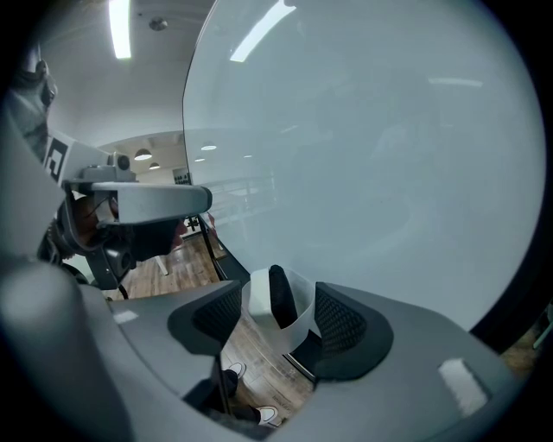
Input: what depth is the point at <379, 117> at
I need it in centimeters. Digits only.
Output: 6.0
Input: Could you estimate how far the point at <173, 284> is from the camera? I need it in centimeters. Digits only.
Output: 137.6
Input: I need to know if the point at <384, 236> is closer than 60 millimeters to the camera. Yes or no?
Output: No.
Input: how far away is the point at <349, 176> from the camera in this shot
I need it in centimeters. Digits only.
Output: 9.3
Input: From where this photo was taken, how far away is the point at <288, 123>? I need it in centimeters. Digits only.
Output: 12.0
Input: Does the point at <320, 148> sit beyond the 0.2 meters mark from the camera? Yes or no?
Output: No.
